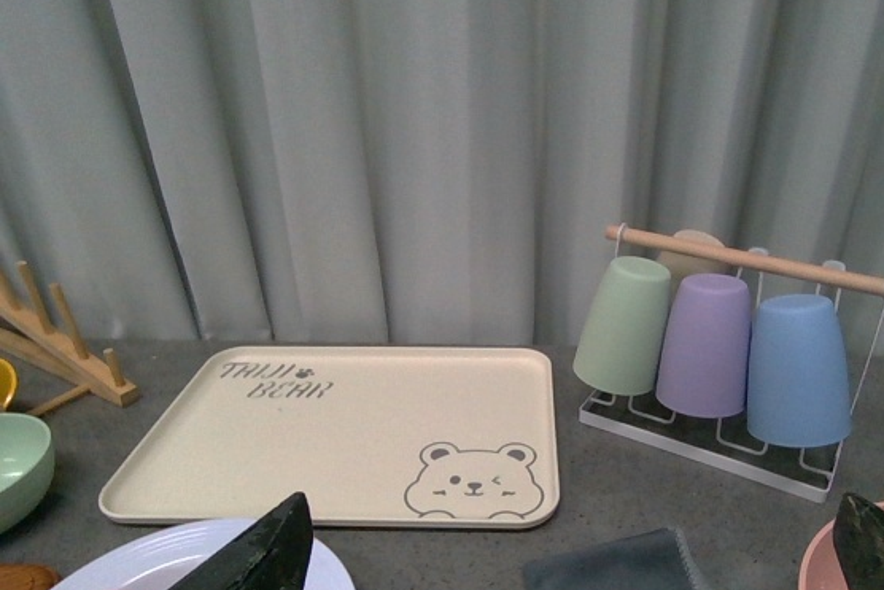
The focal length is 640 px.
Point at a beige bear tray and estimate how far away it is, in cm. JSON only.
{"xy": [393, 434], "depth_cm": 61.0}
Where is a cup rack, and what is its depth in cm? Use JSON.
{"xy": [719, 442], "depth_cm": 58.3}
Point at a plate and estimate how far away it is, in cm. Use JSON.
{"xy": [143, 566], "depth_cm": 43.6}
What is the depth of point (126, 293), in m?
0.741
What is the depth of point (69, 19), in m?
0.584
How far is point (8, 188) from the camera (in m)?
0.685
